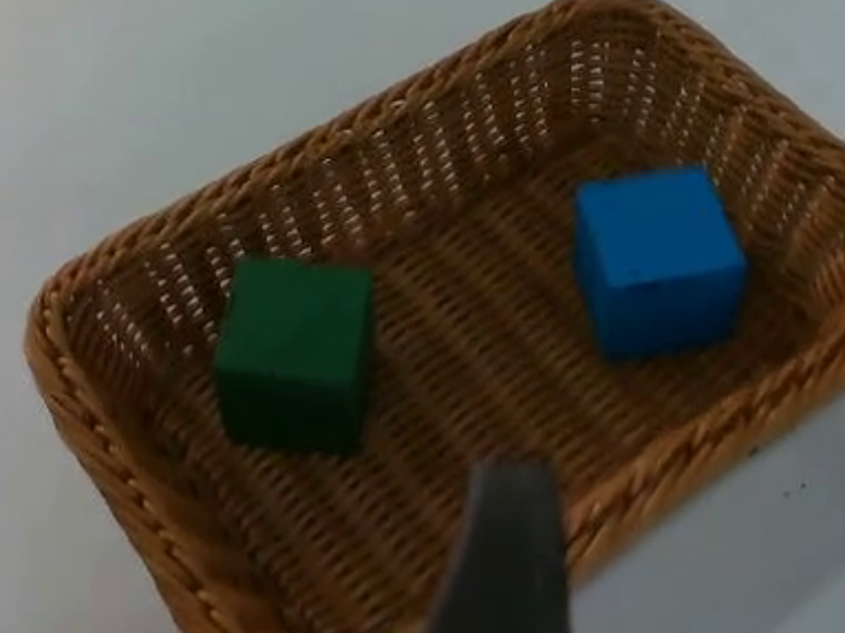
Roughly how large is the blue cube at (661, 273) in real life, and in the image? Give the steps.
True size ~ 6.7 cm
Edge pixels: (645, 175), (674, 349)
Apparent size = sqrt((674 - 645)**2 + (349 - 175)**2) = 176 px
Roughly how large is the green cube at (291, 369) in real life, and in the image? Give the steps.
True size ~ 6.8 cm
Edge pixels: (283, 447), (303, 263)
Apparent size = sqrt((303 - 283)**2 + (447 - 263)**2) = 185 px
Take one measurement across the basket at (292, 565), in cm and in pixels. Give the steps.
True size ~ 29.5 cm
Edge pixels: (122, 525), (840, 142)
Apparent size = sqrt((840 - 122)**2 + (525 - 142)**2) = 814 px
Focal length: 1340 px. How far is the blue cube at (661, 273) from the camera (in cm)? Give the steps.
Distance from the camera = focal length * true size / apparent size = 1340 * 6.7 / 176 = 51.0 cm
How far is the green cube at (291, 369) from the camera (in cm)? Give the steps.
Distance from the camera = focal length * true size / apparent size = 1340 * 6.8 / 185 = 49.3 cm
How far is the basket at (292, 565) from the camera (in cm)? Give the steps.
Distance from the camera = focal length * true size / apparent size = 1340 * 29.5 / 814 = 48.6 cm
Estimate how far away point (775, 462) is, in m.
0.500
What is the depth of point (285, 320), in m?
0.467
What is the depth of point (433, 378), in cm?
51.3
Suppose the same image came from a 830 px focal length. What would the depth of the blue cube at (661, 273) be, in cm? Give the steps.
Distance from the camera = focal length * true size / apparent size = 830 * 6.7 / 176 = 31.6 cm
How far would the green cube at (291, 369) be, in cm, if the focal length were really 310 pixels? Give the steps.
Distance from the camera = focal length * true size / apparent size = 310 * 6.8 / 185 = 11.4 cm
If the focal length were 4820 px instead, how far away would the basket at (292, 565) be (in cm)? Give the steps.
Distance from the camera = focal length * true size / apparent size = 4820 * 29.5 / 814 = 174.7 cm
